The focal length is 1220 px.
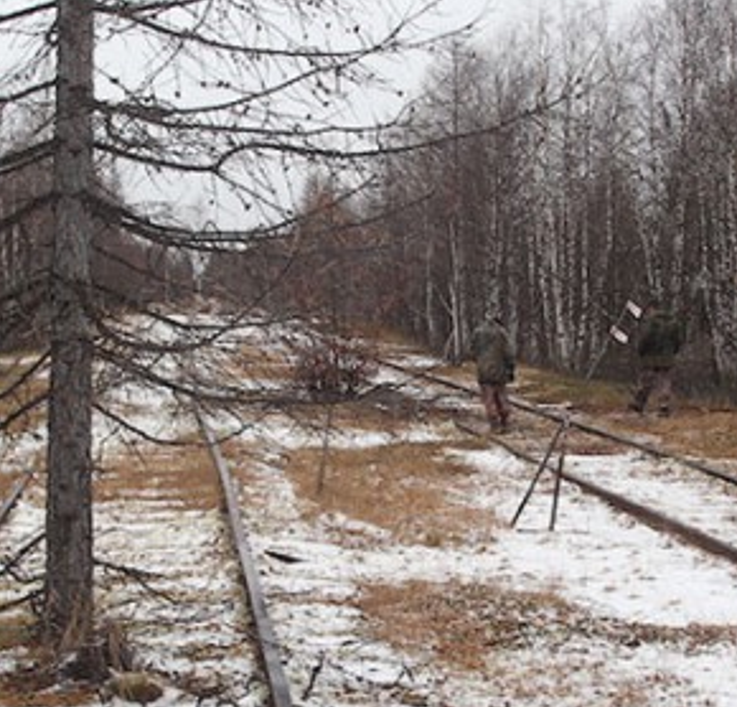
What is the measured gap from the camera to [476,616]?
8256 mm

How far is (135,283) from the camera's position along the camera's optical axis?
6.73 meters

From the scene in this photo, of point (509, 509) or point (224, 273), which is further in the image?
point (509, 509)

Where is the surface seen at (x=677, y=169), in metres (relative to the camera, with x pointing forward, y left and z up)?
(37.47, -8.96, 5.34)

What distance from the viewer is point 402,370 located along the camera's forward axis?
644 cm

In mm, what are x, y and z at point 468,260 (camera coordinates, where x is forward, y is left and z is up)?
(48019, -3785, 3518)

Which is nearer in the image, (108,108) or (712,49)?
(108,108)

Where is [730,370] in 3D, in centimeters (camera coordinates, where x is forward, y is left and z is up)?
(3984, -1127, -58)

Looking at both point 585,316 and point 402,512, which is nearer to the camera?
point 402,512

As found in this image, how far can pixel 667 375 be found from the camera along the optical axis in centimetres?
2055

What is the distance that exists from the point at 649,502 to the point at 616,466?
8.59 feet

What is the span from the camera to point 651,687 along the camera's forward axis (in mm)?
6783

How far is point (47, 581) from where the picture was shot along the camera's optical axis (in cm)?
672

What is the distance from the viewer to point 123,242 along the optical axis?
6.88 meters

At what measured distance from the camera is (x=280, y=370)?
6.79 meters

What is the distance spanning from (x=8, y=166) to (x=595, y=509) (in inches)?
292

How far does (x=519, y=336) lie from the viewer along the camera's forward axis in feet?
176

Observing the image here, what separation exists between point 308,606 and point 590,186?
38.3 m

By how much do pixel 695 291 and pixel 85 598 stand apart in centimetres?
3645

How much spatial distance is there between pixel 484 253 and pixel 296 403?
3749cm

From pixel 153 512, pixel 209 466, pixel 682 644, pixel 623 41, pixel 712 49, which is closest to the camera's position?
pixel 682 644

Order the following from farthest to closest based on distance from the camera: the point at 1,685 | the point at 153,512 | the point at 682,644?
the point at 153,512 > the point at 682,644 > the point at 1,685

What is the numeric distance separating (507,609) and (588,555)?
1.91 m
